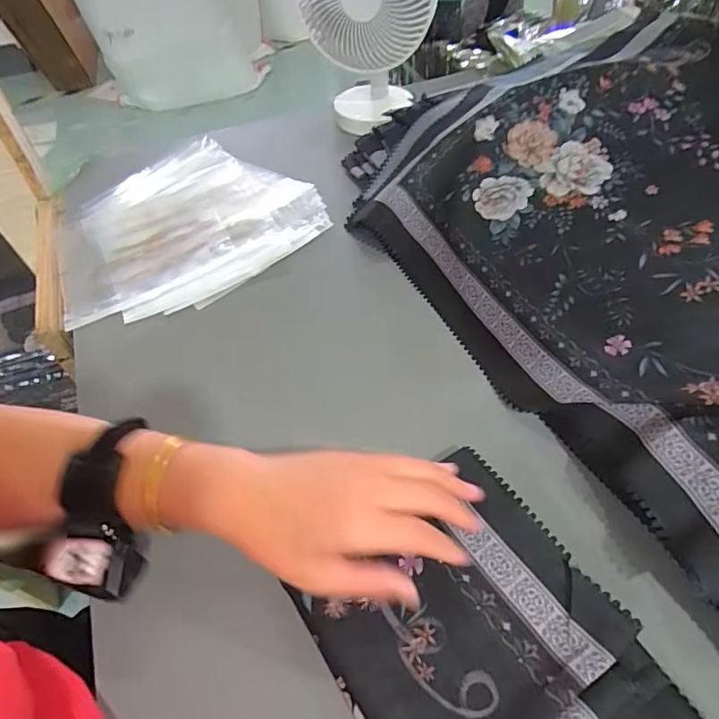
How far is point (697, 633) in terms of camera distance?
0.335m

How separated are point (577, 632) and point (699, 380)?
19.6 centimetres

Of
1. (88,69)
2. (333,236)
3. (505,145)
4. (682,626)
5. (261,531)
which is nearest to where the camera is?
(261,531)

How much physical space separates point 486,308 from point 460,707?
1.081 ft

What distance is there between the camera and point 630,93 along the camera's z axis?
22.62 inches

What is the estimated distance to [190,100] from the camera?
2.257 meters

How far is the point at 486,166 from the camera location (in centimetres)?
53.6

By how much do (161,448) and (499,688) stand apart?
0.264 m

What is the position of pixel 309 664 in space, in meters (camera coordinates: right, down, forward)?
(-0.034, 0.210, 0.347)

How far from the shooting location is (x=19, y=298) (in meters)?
0.781

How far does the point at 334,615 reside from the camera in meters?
0.335

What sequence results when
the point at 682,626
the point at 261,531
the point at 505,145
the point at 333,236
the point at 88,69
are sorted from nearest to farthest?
the point at 261,531, the point at 682,626, the point at 505,145, the point at 333,236, the point at 88,69

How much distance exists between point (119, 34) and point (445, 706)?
2.487m

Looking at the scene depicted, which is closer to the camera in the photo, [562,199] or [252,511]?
[252,511]

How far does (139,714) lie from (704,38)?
2.936 ft

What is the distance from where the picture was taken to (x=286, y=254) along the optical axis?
1.904 feet

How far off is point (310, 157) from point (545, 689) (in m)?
0.715

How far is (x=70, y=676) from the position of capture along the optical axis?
1.059 feet

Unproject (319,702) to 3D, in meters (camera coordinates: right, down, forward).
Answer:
(-0.027, 0.231, 0.339)

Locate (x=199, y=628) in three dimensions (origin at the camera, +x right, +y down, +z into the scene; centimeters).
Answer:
(-11.3, 19.0, 35.5)

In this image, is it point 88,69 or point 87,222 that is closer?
point 87,222

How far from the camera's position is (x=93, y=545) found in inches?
12.08

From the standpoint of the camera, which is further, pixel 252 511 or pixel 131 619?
pixel 131 619
